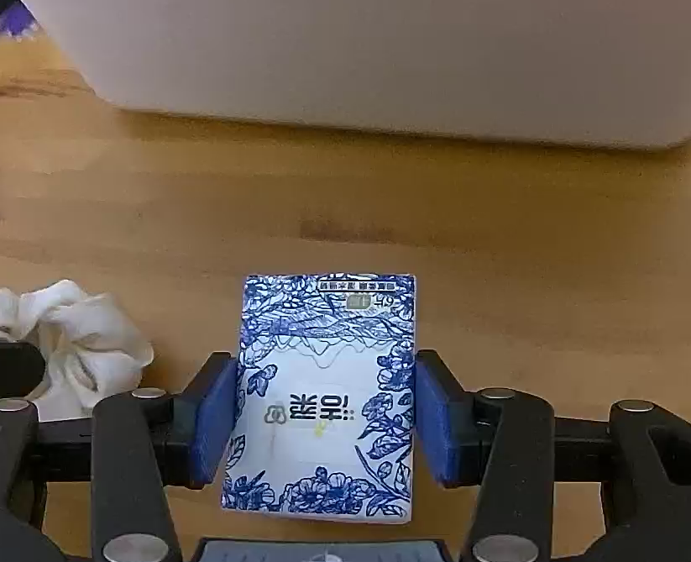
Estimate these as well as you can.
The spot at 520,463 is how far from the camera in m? Roughly 0.07 m.
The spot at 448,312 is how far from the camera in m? Roughly 0.21 m.
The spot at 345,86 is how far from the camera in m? Roughly 0.21 m.
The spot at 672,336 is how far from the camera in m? Roughly 0.19 m.
